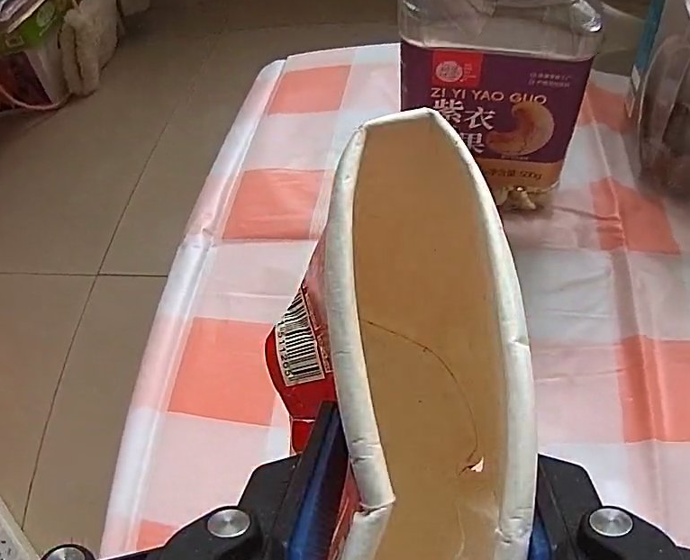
**Question:** The point at (550, 530) is less than 4.3 cm from camera, true? Answer yes or no.
**Answer:** no

**Question:** Range to the point at (583, 134)? Tell me briefly.
**Answer:** From the viewpoint of this photo, the point at (583, 134) is 35.1 cm away.

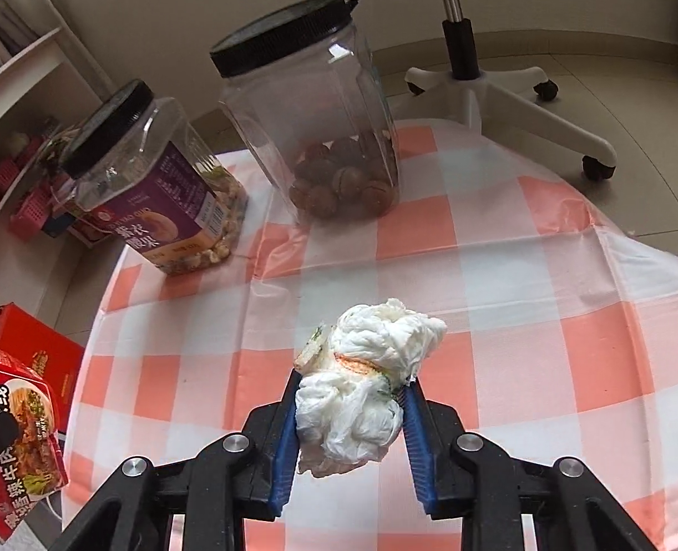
**Question:** The point at (194, 138) is less than 18 cm from camera, true? Answer yes or no.
**Answer:** no

**Question:** Range to the point at (134, 116)? Tell me briefly.
**Answer:** From the viewpoint of this photo, the point at (134, 116) is 19.2 cm away.

